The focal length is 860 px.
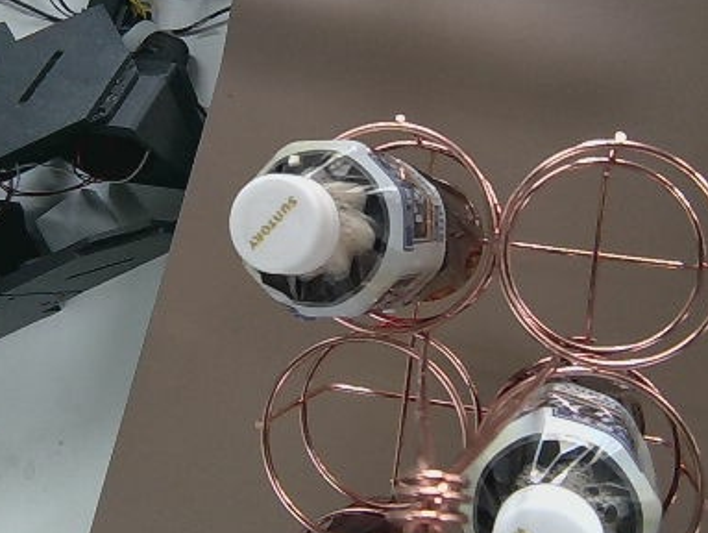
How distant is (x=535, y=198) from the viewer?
21.87 inches

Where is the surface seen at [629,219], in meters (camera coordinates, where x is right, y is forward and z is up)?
(0.173, 0.545, 0.030)

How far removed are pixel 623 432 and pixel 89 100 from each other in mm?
416

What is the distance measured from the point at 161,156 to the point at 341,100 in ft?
0.430

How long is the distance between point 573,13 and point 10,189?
419 mm

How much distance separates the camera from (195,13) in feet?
2.301

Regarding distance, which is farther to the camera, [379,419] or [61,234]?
[61,234]

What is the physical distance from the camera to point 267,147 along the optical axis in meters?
0.584

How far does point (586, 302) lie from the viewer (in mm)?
550

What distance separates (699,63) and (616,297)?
154mm

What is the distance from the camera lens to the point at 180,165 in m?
0.622

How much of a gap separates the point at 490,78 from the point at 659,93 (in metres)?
0.105

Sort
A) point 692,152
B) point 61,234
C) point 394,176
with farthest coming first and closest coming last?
point 61,234, point 692,152, point 394,176

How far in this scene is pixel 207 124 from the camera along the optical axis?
0.591 meters

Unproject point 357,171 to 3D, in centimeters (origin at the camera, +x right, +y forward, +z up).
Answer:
(0.1, 28.2, 3.1)

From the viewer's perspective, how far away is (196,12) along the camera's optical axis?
0.701 meters

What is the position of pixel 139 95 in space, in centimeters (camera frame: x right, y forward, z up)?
(-14.6, 57.7, 11.6)

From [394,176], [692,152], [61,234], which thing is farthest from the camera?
[61,234]

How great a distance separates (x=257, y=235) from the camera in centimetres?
27.2

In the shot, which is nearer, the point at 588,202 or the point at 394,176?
the point at 394,176

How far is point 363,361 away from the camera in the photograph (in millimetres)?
572

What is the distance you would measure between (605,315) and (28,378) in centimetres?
46.9

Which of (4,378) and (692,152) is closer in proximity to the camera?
(692,152)
